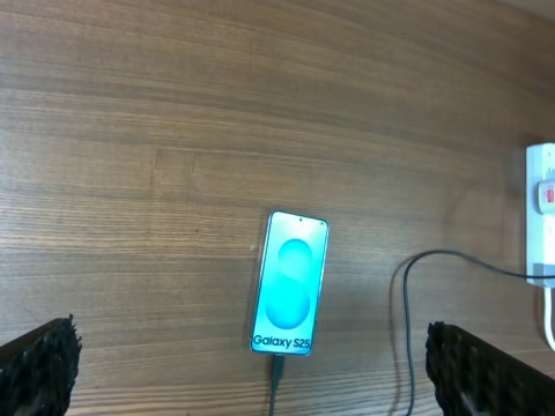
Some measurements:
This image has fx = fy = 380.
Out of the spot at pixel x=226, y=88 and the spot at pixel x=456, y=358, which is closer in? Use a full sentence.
Between the spot at pixel x=226, y=88 and the spot at pixel x=456, y=358, the one that comes first in depth is the spot at pixel x=456, y=358.
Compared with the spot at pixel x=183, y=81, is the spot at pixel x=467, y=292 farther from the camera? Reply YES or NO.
YES.
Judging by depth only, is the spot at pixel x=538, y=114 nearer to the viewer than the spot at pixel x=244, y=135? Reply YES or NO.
NO.
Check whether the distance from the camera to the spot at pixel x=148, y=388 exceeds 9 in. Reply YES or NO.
YES.
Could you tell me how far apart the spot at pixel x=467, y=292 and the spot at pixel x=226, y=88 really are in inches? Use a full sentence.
The direct distance between the spot at pixel x=467, y=292 and the spot at pixel x=226, y=88 works out to 16.0 in.
